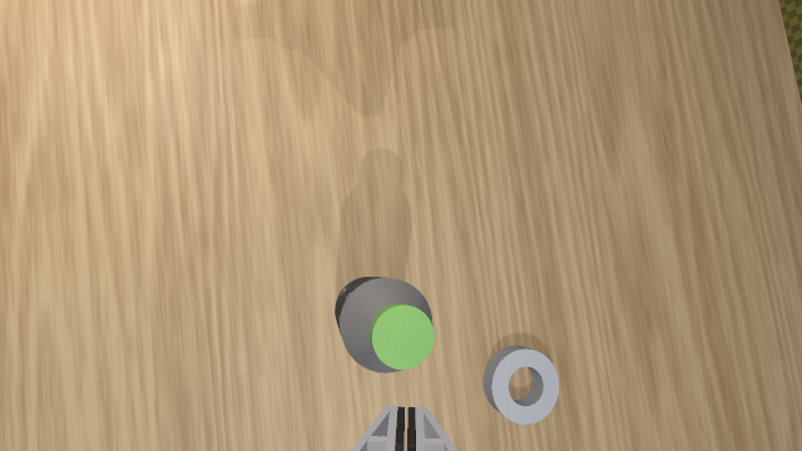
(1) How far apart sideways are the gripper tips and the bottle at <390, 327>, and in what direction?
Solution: 9 mm to the left
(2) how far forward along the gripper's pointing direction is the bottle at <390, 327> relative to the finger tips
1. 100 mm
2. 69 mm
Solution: 2
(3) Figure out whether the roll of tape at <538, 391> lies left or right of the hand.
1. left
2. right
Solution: 2
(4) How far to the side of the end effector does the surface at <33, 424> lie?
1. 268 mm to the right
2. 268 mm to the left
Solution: 2
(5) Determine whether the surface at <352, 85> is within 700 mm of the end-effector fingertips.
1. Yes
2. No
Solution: 1
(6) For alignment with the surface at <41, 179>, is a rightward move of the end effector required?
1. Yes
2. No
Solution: 2
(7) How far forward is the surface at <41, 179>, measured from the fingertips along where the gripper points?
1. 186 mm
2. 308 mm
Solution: 1
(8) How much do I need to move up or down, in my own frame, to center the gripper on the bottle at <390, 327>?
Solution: 5 mm up
